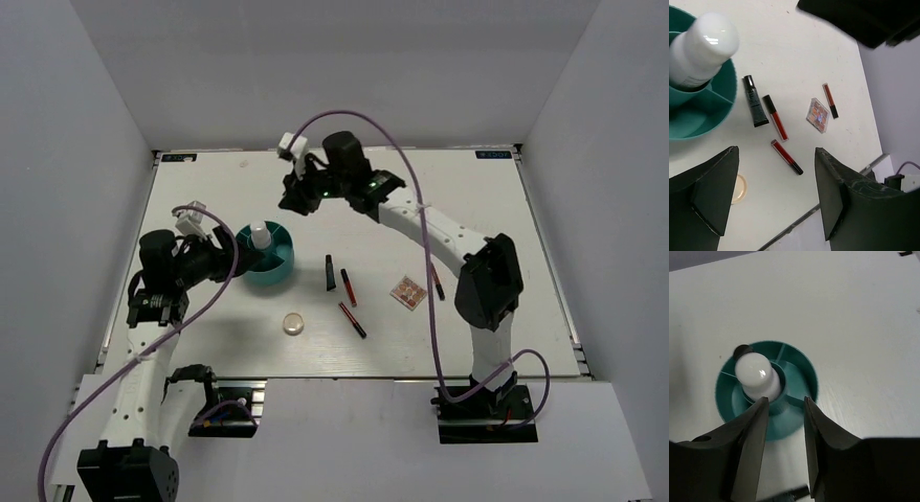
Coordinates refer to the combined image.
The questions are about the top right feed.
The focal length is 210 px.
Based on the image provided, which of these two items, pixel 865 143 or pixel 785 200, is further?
pixel 865 143

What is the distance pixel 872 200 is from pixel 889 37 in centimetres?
17.0

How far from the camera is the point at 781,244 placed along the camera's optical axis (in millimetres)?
393

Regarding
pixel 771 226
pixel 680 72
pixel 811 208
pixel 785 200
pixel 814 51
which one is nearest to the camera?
pixel 680 72

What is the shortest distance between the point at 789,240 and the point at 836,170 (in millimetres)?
376

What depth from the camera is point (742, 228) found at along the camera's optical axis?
0.342 metres

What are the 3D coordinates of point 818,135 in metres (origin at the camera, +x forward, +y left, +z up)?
(0.536, -0.060, -0.026)

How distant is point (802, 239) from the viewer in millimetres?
434

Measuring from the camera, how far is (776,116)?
0.427m

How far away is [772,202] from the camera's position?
39.7cm

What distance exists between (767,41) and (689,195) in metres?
0.436

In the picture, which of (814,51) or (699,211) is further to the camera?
(814,51)

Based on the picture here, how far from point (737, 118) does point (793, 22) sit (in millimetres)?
319

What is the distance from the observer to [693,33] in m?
0.147

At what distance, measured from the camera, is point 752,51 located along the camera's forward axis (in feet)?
1.373

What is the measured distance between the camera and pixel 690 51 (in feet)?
0.507

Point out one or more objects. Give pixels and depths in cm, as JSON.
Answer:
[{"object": "compact", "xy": [739, 188], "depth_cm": 33.6}, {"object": "palette", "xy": [818, 115], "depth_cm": 54.4}]

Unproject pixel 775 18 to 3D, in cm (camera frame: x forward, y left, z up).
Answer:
(48.6, 4.5, 25.3)
